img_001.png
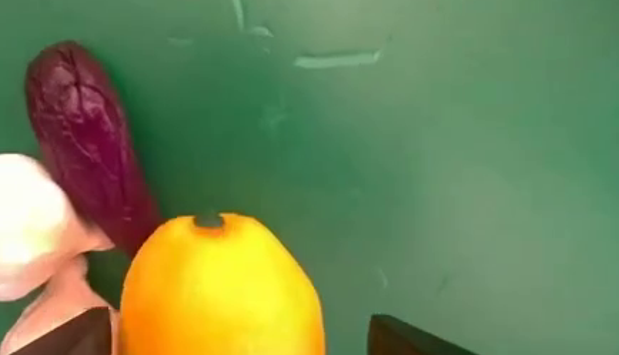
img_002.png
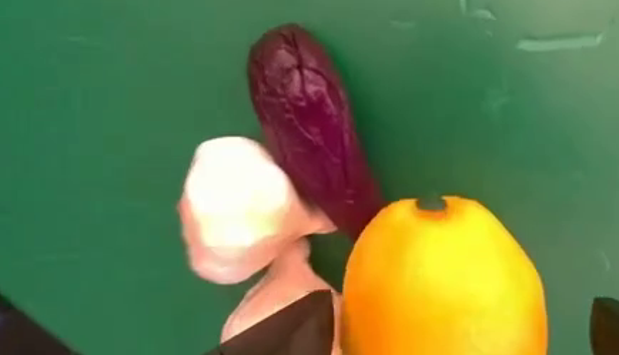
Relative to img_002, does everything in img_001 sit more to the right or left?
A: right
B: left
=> B: left
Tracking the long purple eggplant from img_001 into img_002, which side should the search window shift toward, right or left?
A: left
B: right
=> B: right
